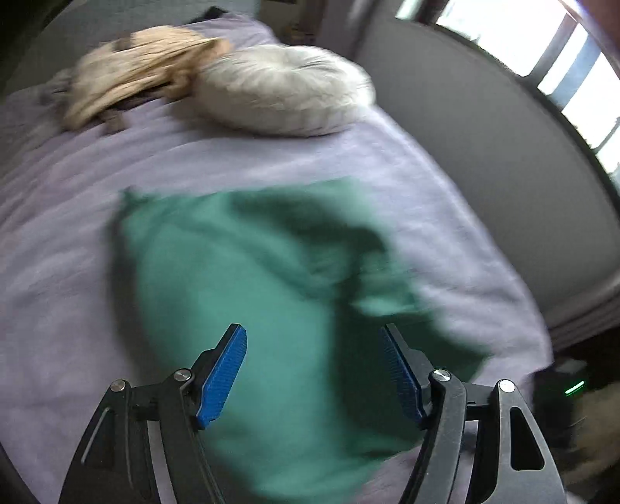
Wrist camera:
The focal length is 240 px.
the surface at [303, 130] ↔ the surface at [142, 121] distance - 13.9 inches.
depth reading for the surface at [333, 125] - 15.4 inches.
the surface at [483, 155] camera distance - 27.9 inches.
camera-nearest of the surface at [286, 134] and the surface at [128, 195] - The surface at [128, 195].
